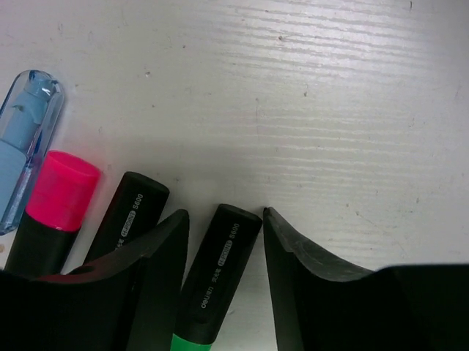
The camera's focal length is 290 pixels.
distance from fingertips to the pink cap at (62, 193) ... 0.079 m
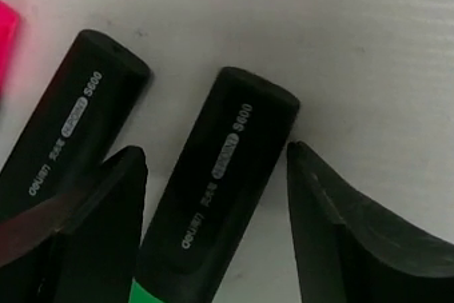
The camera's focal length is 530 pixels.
distance from fingertips to the green-capped highlighter at (226, 151) ... 0.006 m
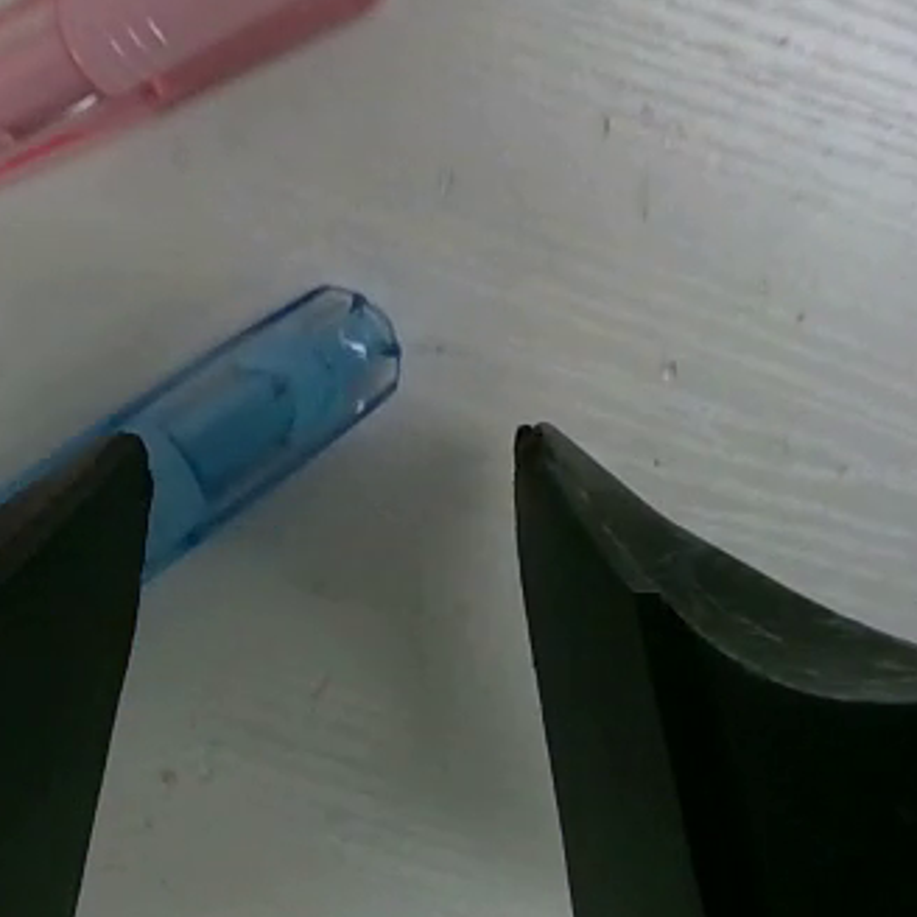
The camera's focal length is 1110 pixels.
distance from fingertips to the blue cap at (255, 417) ... 0.021 m
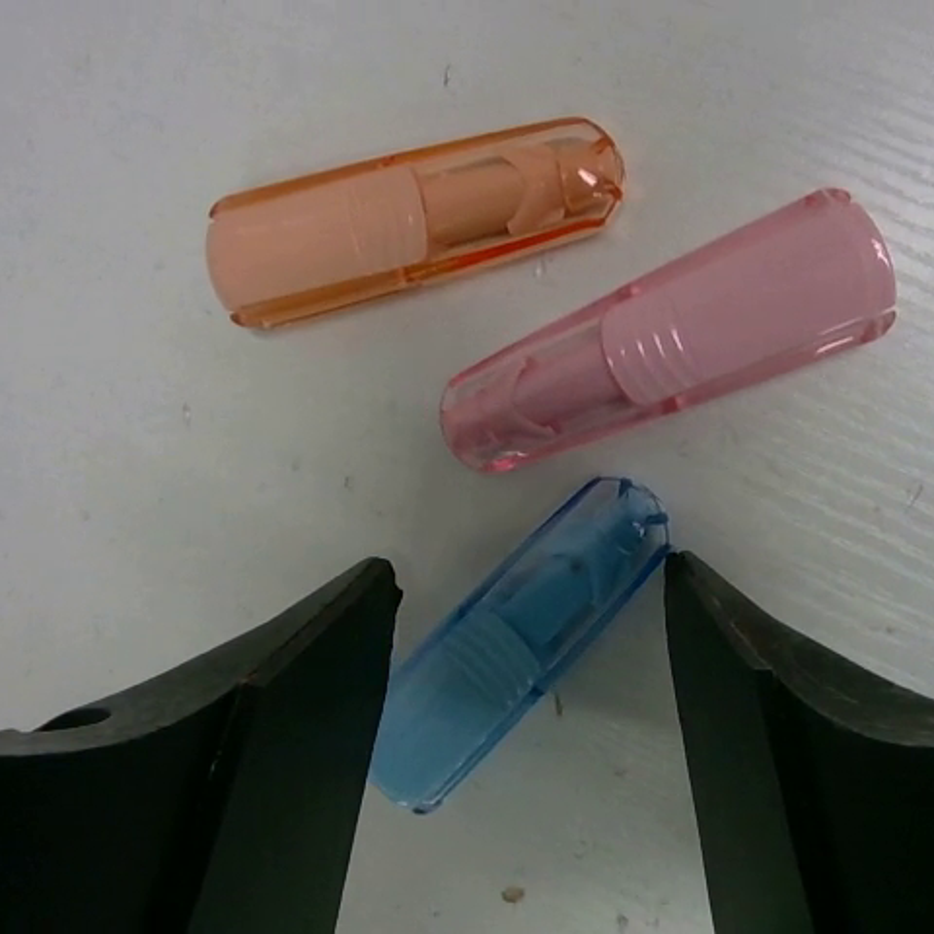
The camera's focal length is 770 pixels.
distance from fingertips to the blue cap at (524, 643) ... 0.014 m
